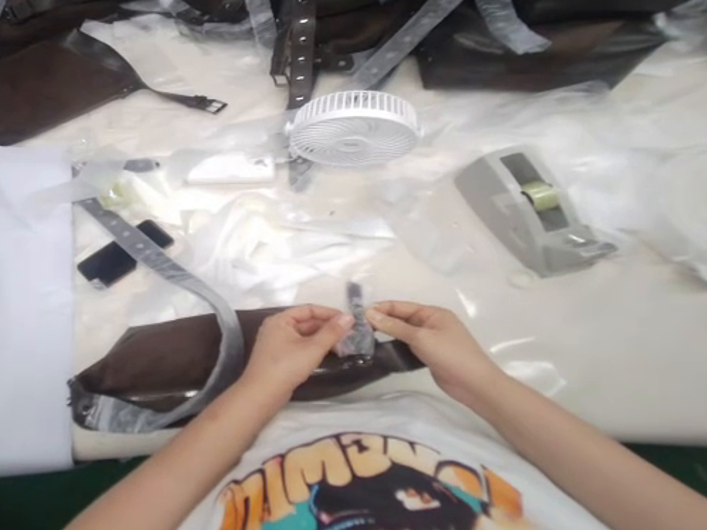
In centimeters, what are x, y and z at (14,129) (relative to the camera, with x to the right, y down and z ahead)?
(-63.6, -34.0, 67.5)

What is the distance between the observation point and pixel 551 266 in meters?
0.707

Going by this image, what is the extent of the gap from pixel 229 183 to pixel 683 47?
703 millimetres

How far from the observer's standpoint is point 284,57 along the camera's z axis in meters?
0.706

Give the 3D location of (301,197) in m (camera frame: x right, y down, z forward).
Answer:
(-0.080, -0.144, 0.734)

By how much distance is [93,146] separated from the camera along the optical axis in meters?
0.686

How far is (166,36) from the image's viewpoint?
2.643 ft

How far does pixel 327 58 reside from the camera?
722 mm

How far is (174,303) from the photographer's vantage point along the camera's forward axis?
640 mm

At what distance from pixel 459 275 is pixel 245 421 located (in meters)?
0.425

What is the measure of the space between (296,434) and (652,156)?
68.7 cm

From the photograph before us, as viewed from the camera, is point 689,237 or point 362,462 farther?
point 689,237

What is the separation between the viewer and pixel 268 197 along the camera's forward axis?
0.711 meters

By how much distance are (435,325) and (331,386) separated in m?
0.132

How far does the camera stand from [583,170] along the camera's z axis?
71.6cm

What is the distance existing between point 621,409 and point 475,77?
24.43 inches

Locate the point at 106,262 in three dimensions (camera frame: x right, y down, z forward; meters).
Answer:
(-0.382, 0.005, 0.646)

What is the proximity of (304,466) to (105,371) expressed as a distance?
26.9 cm

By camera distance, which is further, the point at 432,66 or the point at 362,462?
the point at 432,66

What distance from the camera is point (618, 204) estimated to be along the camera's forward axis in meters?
0.744
